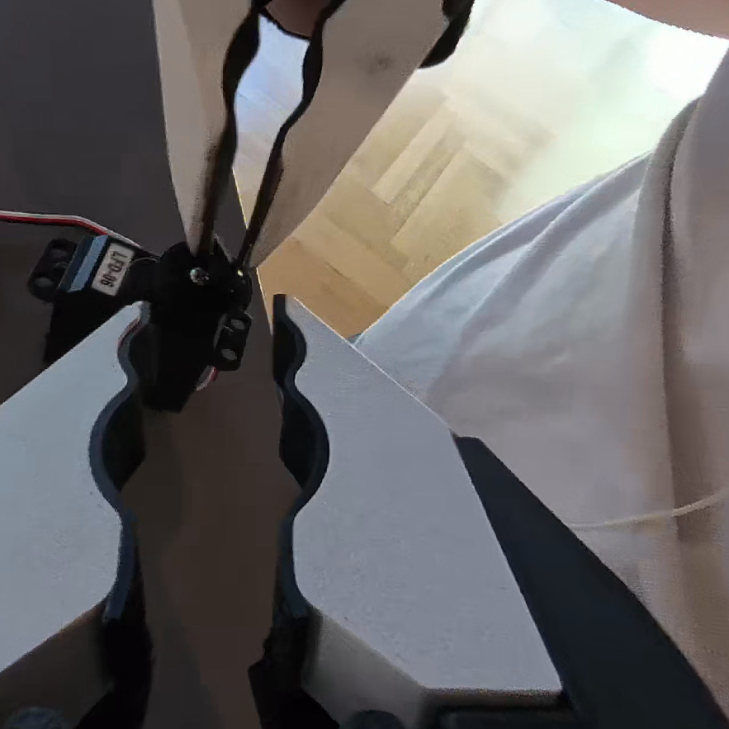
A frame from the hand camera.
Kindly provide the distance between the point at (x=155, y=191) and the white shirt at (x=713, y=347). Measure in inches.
6.6 in
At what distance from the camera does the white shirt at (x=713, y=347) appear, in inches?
7.4 in
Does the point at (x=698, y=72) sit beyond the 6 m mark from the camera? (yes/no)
no
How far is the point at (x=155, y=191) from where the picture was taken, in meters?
0.221 m
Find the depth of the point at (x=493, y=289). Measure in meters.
0.254 m
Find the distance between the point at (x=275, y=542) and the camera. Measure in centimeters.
18.2 cm
